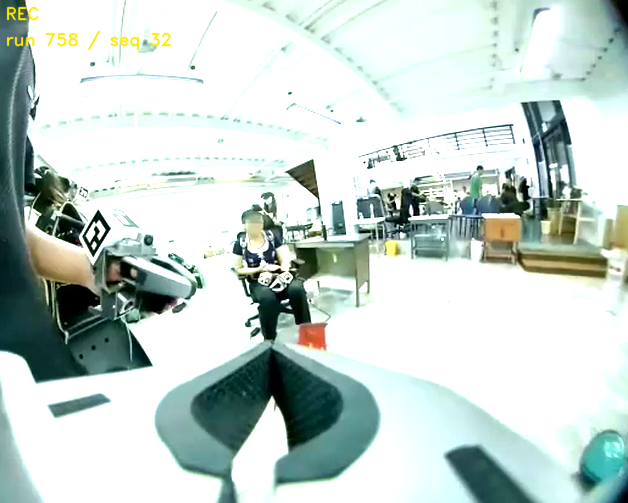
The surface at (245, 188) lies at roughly 4.8m from the camera.
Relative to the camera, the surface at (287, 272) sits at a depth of 1.4m.
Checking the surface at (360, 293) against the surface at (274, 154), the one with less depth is the surface at (360, 293).
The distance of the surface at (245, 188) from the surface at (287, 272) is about 4.2m.
